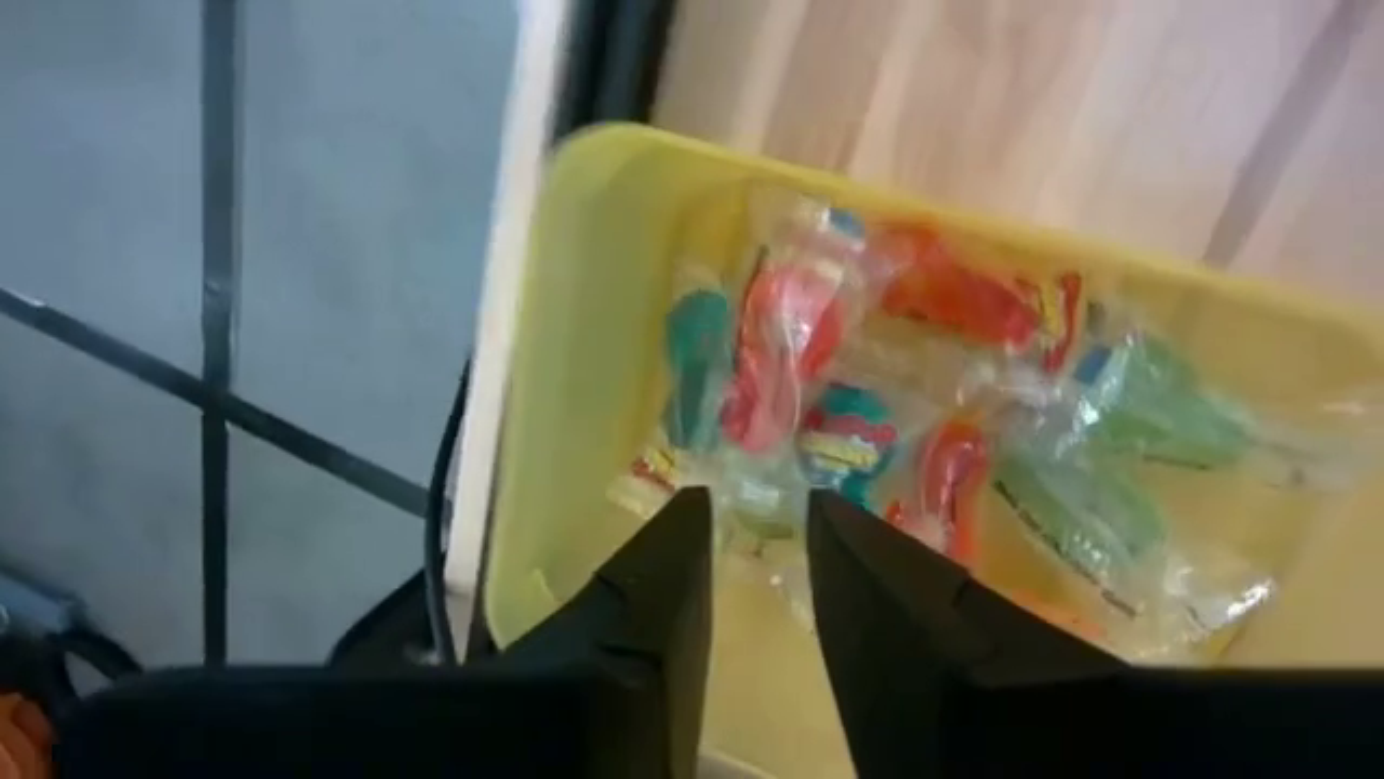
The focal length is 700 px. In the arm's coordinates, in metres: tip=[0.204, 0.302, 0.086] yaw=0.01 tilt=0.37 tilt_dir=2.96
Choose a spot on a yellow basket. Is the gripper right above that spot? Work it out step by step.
Yellow basket: pixel (1281, 347)
Spot straight below the gripper: (840, 403)
Error right in the picture ~ 0.092 m
Error up in the picture ~ 0.015 m
Picture right, in the arm's axes = (cos(yaw), sin(yaw)) = (cos(0.01), sin(0.01)) = (1.000, 0.010)
Picture up, in the arm's axes = (-sin(yaw), cos(yaw)) = (-0.010, 1.000)
Move = error right * picture right + error up * picture up = 0.092 * (1.000, 0.010) + 0.015 * (-0.010, 1.000) = (0.092, 0.016) m
Target = tip + move = (0.204, 0.302) + (0.092, 0.016) = (0.296, 0.318) m
Length of the move = sqrt(0.092**2 + 0.016**2) = 0.093 m
Lined up (within 0.02 m)? 0.093 >= 0.02, so no
